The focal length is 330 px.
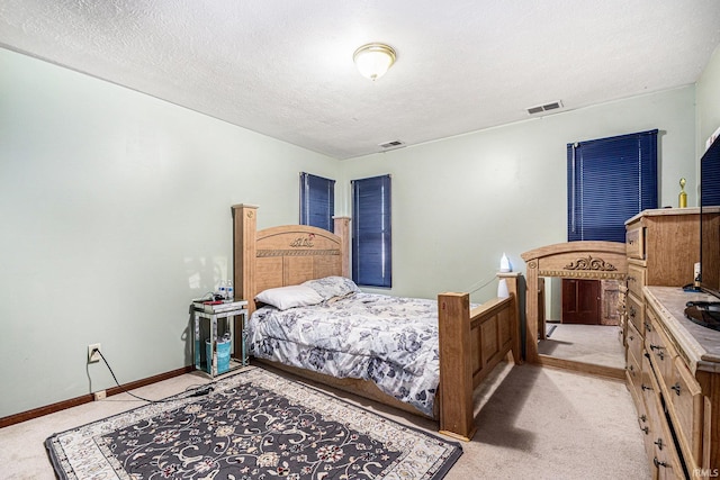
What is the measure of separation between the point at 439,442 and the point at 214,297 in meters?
2.43

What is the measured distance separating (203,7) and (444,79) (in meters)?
1.76

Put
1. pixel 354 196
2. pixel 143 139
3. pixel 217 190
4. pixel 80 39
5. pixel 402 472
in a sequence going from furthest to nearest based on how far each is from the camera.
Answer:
pixel 354 196 > pixel 217 190 > pixel 143 139 > pixel 80 39 > pixel 402 472

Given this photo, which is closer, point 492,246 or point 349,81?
point 349,81

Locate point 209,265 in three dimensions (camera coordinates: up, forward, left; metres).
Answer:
(-0.26, 3.34, 1.54)

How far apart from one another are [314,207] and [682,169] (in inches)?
150

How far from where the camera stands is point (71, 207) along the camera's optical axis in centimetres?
250

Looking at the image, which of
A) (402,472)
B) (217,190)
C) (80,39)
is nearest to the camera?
(402,472)

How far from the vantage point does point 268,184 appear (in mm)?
3920

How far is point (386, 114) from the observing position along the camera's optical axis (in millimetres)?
3320

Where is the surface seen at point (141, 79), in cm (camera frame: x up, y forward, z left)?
(130, 263, 176)

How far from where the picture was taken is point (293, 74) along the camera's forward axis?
2555mm

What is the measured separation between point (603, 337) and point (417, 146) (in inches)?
115

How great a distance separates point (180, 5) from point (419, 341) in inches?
98.6

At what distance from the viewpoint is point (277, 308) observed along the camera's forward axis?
3270mm

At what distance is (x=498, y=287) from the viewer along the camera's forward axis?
3295 mm

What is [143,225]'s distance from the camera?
2.87 metres

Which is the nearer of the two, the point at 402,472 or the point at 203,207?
the point at 402,472

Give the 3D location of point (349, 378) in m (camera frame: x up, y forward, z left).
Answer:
(-1.09, 2.57, 0.08)

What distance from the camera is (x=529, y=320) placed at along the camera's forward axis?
3240 mm

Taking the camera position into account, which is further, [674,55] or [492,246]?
[492,246]

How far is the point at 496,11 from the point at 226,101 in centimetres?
234

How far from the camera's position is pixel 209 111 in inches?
129
